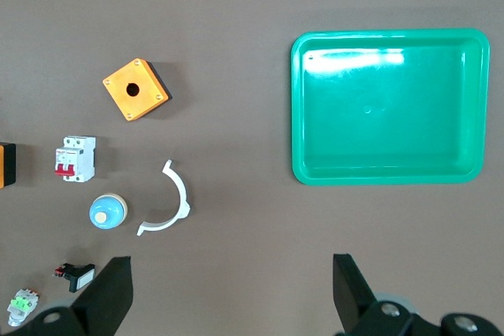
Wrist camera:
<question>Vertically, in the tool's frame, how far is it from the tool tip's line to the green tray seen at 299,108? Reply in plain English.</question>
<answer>To line the gripper up with the green tray seen at 299,108 in its own frame, it must move 2.2 inches up.</answer>
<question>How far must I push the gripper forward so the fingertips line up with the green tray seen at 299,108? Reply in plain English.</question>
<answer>The approach-axis offset between the TCP and the green tray seen at 299,108 is 17.0 inches.</answer>
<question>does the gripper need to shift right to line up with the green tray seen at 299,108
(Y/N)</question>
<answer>Y</answer>
